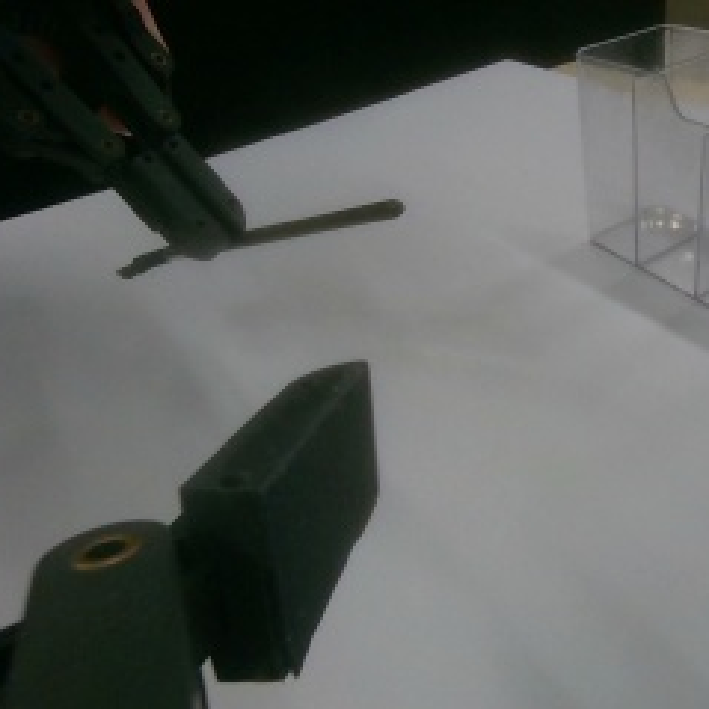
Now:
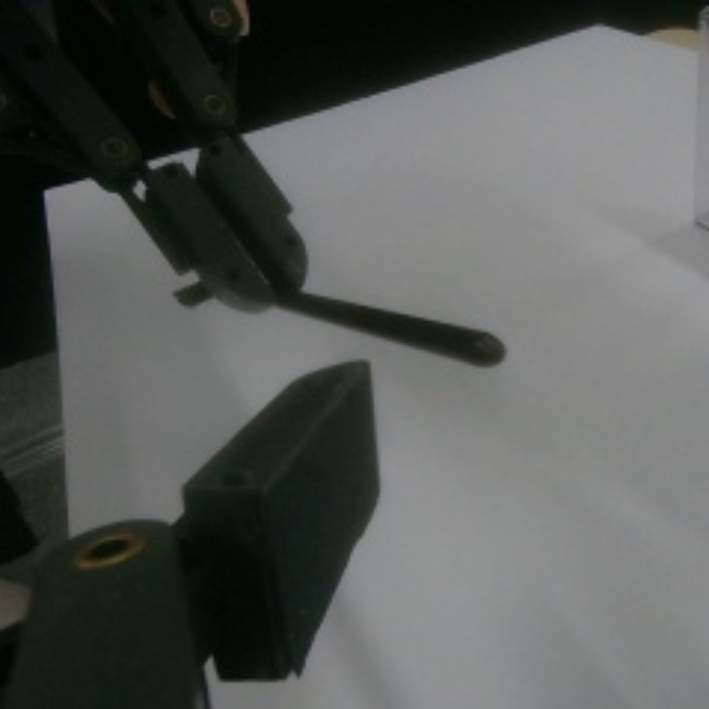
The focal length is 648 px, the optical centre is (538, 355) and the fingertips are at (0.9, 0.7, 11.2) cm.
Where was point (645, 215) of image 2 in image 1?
[545, 236]
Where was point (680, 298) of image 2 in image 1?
[578, 311]
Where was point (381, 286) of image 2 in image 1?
[308, 308]
